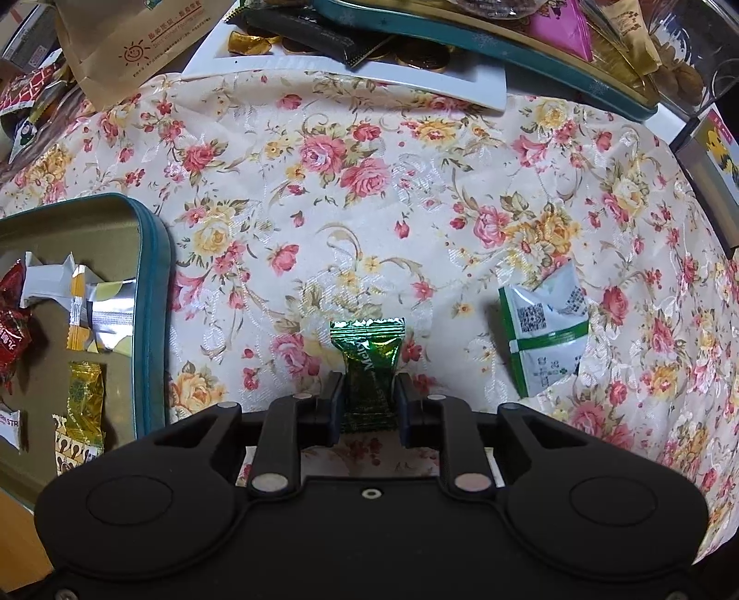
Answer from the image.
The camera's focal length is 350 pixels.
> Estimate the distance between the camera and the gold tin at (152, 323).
0.144 m
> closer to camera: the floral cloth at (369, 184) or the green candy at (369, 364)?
the green candy
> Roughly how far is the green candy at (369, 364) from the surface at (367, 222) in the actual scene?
0.076 m
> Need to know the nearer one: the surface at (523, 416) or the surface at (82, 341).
the surface at (523, 416)
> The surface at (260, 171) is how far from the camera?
0.180 m
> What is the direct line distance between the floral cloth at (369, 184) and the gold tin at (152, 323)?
0.134 m
